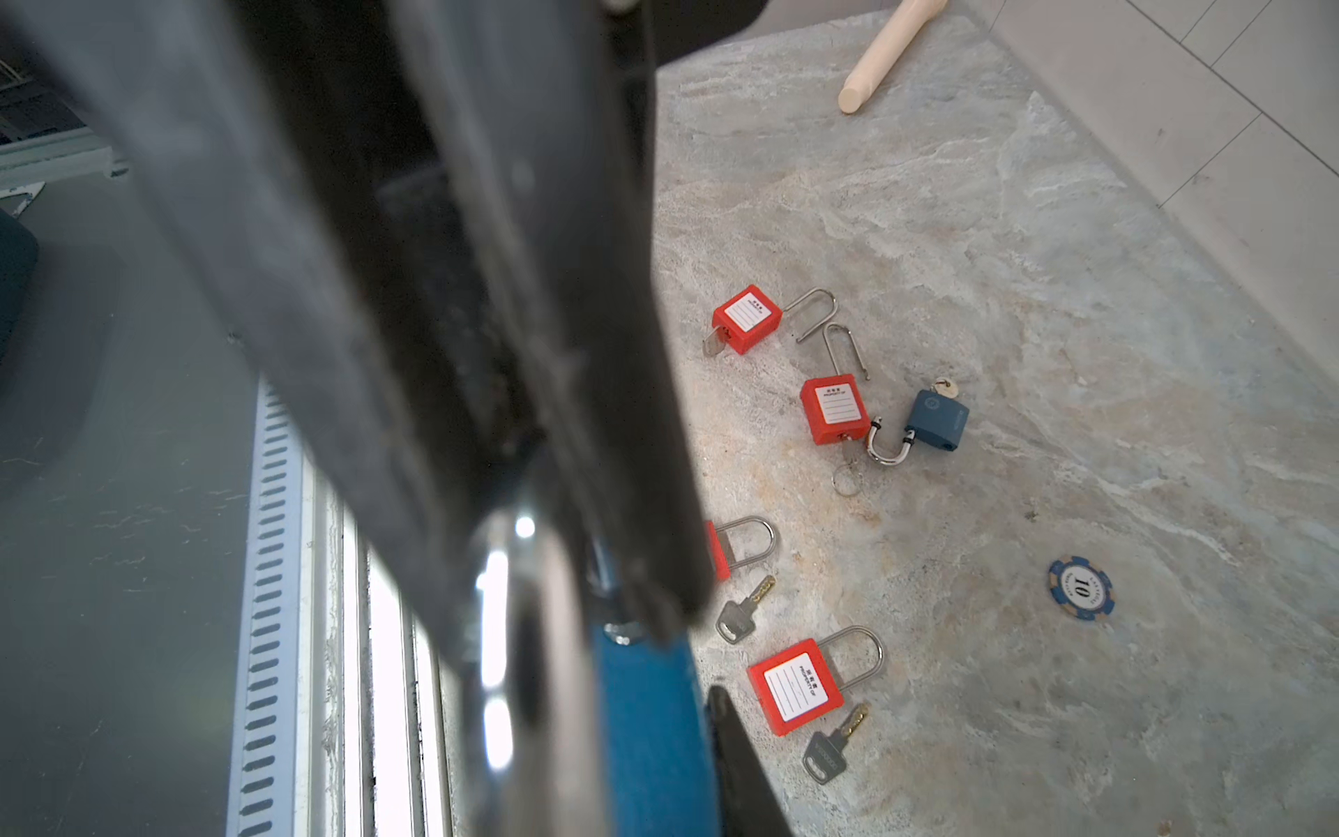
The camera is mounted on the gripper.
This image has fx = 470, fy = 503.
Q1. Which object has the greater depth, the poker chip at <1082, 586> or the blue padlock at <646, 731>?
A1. poker chip

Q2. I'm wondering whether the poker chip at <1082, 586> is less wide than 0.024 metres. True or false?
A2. false

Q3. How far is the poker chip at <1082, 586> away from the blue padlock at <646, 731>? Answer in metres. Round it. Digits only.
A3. 0.40

